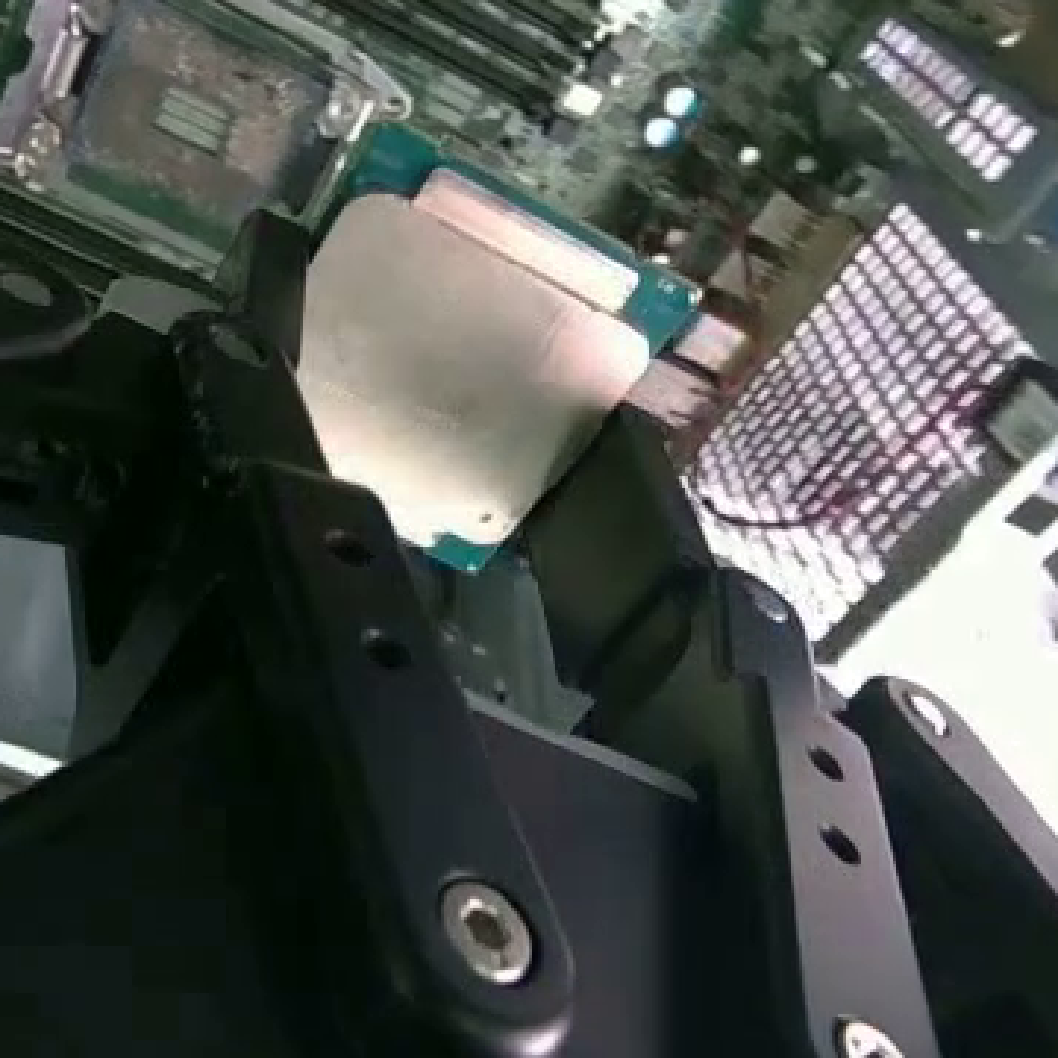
object width the square cpu socket located at [195, 119] (millimetres) = 67
viewer distance to the square cpu socket located at [195, 119] (millimetres) = 317
